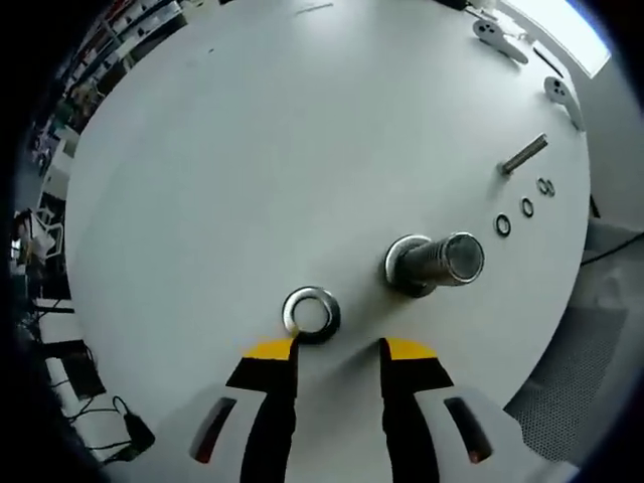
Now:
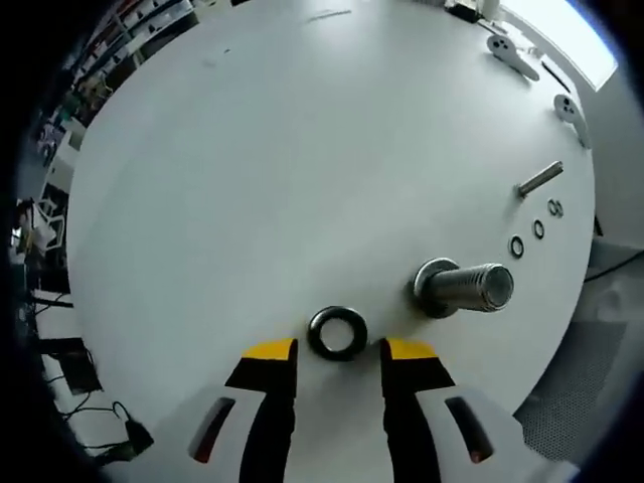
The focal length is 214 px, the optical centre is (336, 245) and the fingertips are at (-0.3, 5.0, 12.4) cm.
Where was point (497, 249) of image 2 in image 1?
[481, 227]
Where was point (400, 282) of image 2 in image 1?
[373, 260]
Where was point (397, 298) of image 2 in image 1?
[371, 279]
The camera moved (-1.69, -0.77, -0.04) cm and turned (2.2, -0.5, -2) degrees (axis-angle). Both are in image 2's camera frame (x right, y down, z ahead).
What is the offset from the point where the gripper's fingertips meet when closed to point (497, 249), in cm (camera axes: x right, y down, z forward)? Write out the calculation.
In image 1: (481, 227)
Lens distortion: too large to triangulate
Estimated depth ≈ 13.3 cm
Right of the camera ≈ 12.7 cm
Down from the camera ≈ 0.2 cm
From the fingertips = (right, down, depth) - fingertips = (12.7, 0.2, 13.3) - (-0.3, 5.0, 12.4) = (13.0, -4.8, 0.9) cm
Would closing now pinch that exact spot? no
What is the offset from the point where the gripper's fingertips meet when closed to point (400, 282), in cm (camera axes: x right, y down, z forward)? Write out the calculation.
In image 1: (373, 260)
Lens distortion: too large to triangulate
Estimated depth ≈ 13.1 cm
Right of the camera ≈ 4.1 cm
Down from the camera ≈ 2.3 cm
From the fingertips = (right, down, depth) - fingertips = (4.1, 2.3, 13.1) - (-0.3, 5.0, 12.4) = (4.4, -2.7, 0.7) cm
Would closing now pinch that exact spot? no
